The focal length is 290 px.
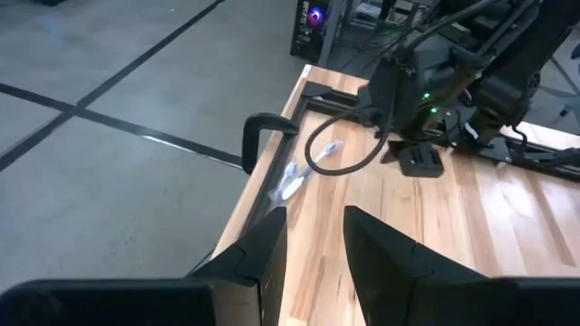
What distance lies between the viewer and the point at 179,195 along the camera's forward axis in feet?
4.82

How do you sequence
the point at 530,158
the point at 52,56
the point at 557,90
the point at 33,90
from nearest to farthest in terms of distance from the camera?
the point at 530,158
the point at 33,90
the point at 52,56
the point at 557,90

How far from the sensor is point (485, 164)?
59.5cm

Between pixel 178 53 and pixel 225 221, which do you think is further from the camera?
pixel 178 53

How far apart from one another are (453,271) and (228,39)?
287.7 centimetres

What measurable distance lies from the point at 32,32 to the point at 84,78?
0.85m

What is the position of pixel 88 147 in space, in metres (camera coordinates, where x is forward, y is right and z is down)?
(1.600, -1.119, -0.103)

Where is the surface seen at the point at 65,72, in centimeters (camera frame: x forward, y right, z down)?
(201.9, -157.3, -64.7)

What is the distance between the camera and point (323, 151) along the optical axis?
21.67 inches

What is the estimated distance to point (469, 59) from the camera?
284 mm

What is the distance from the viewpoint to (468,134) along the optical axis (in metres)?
0.60

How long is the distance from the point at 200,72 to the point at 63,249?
4.860ft

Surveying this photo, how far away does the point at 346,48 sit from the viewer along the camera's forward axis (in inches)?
90.93

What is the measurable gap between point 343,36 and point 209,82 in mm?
1176

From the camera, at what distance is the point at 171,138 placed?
172.5cm

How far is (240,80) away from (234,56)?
0.36 meters

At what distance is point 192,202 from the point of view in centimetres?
145.0

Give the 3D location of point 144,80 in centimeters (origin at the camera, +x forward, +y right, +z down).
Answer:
(207.1, -104.6, -60.9)

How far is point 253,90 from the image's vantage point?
7.042 ft

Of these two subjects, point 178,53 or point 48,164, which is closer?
point 48,164

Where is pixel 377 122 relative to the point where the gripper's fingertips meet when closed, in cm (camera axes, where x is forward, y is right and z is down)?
(26.4, 9.9, -7.4)

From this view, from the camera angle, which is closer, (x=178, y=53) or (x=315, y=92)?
(x=315, y=92)

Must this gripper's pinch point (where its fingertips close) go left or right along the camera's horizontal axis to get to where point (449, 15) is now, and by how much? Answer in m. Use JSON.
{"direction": "right", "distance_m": 0.151}

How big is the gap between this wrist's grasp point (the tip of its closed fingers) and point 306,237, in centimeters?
33.1

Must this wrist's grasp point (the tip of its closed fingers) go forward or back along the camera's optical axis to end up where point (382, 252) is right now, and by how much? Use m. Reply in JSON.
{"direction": "back", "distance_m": 0.038}

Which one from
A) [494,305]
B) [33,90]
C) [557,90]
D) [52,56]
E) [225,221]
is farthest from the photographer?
[557,90]

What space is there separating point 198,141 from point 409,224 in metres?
1.48
